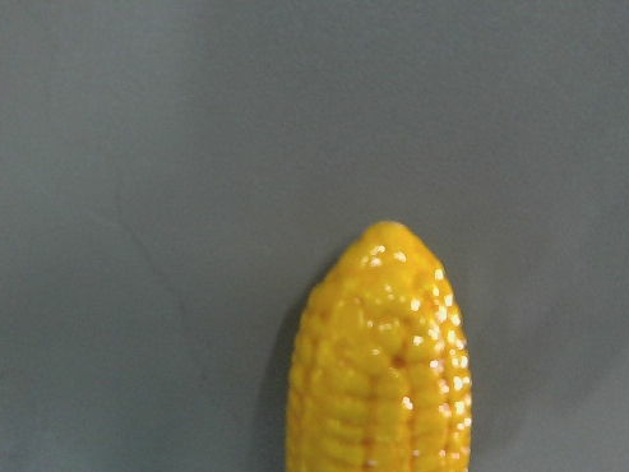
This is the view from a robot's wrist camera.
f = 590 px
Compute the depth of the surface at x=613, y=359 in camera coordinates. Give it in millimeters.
Roughly 162 mm
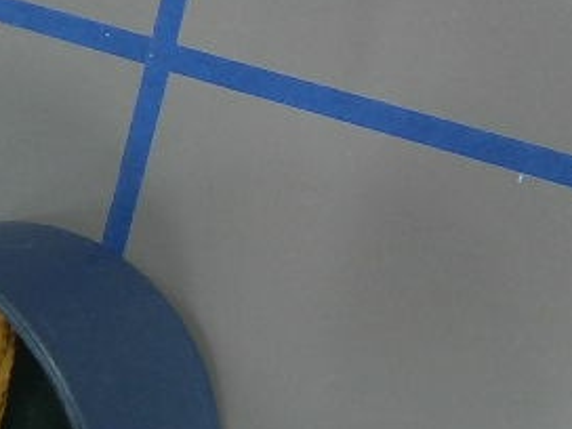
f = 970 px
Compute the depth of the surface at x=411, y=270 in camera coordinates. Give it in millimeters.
Roughly 324 mm
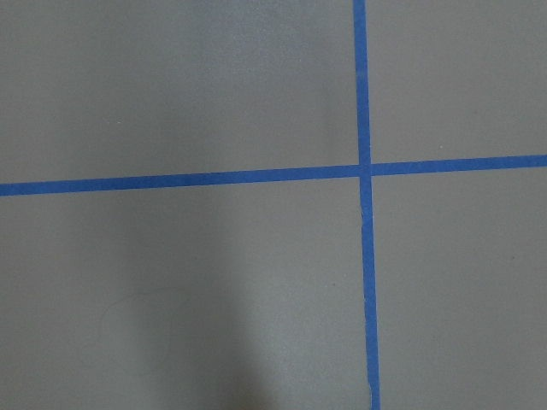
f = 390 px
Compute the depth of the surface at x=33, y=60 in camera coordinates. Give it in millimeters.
Roughly 319 mm
